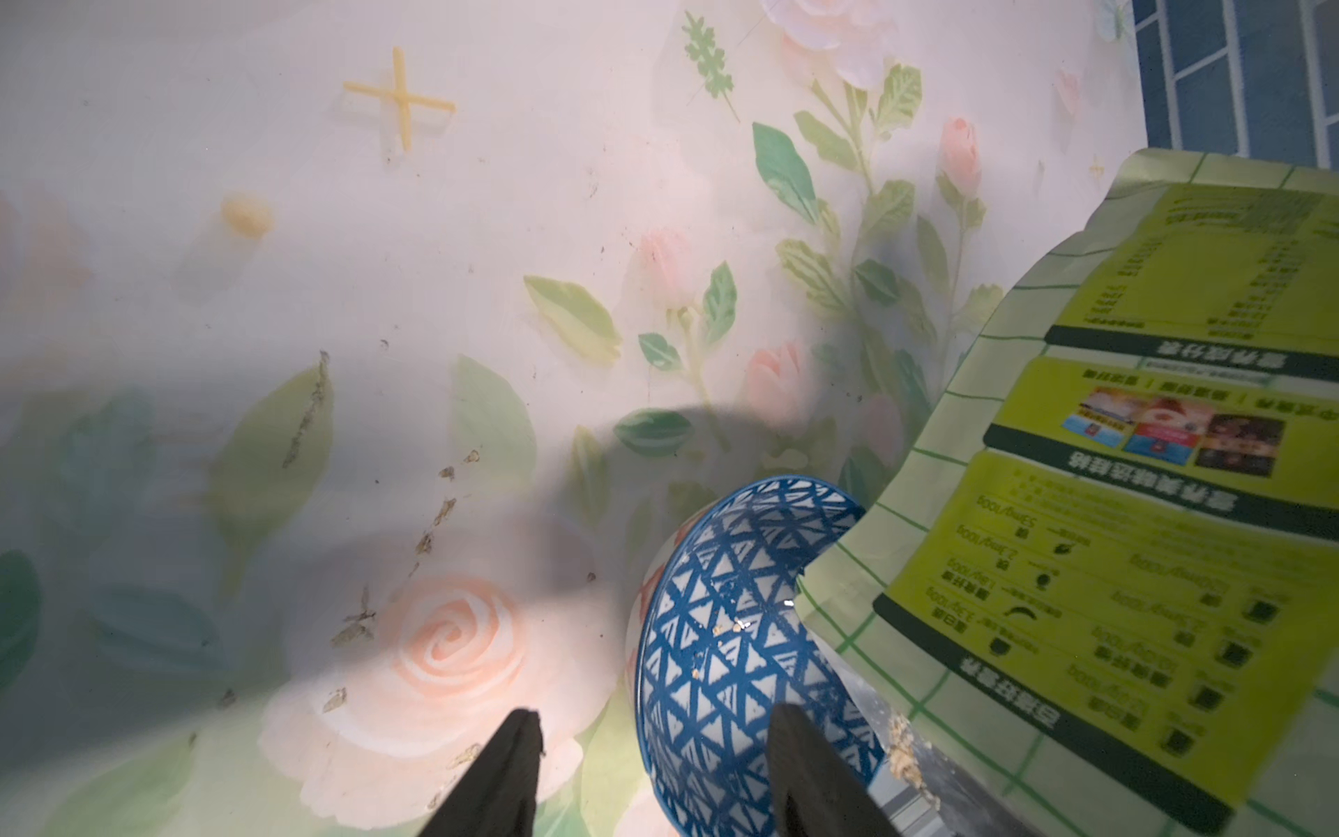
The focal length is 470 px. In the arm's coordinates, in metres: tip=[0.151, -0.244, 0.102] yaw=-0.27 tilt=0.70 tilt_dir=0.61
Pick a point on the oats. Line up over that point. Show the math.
Oats: at (907, 749)
Spot straight below the gripper: (537, 602)
Gap right in the image ≈ 0.088 m
Gap up in the image ≈ -0.032 m
Image right, in the arm's axes = (cos(yaw), sin(yaw)) = (cos(-0.27), sin(-0.27)) = (0.964, -0.267)
Image up, in the arm's axes = (-sin(yaw), cos(yaw)) = (0.267, 0.964)
Move = gap right × image right + gap up × image up = 0.088 × (0.964, -0.267) + (-0.032) × (0.267, 0.964) = (0.076, -0.054) m
Goal = tip + move = (0.151, -0.244) + (0.076, -0.054) = (0.227, -0.298) m
Distance to move = √(0.076² + (-0.054)²) = 0.093 m
Lined up to begin with (within 0.02 m)? 0.093 ≥ 0.02, so no
